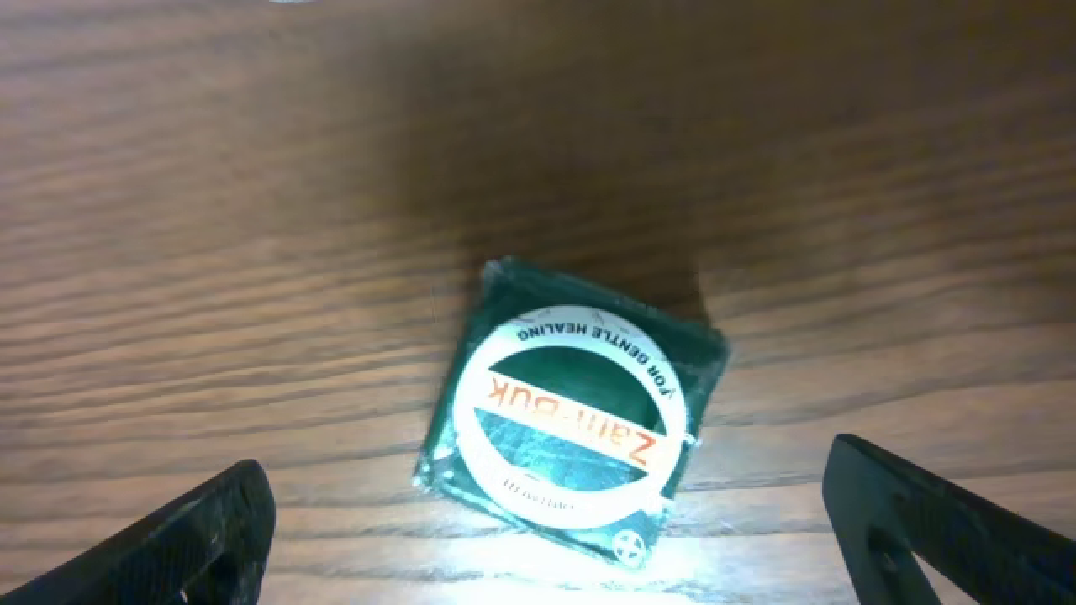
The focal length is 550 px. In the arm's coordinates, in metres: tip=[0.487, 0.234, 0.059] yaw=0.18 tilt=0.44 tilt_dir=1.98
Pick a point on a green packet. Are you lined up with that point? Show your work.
Green packet: at (562, 439)
Spot straight below the gripper: (549, 444)
Offset right in the image ≈ 0.003 m
Offset up in the image ≈ 0.001 m
Image right, in the arm's axes = (cos(yaw), sin(yaw)) = (cos(0.18), sin(0.18)) = (0.984, 0.179)
Image up, in the arm's axes = (-sin(yaw), cos(yaw)) = (-0.179, 0.984)
Move = offset right × image right + offset up × image up = 0.003 × (0.984, 0.179) + 0.001 × (-0.179, 0.984) = (0.003, 0.002) m
Goal = tip + move = (0.487, 0.234) + (0.003, 0.002) = (0.490, 0.236) m
Distance to move = √(0.003² + 0.002²) = 0.004 m
Lined up (within 0.02 m)? 0.004 < 0.02, so yes
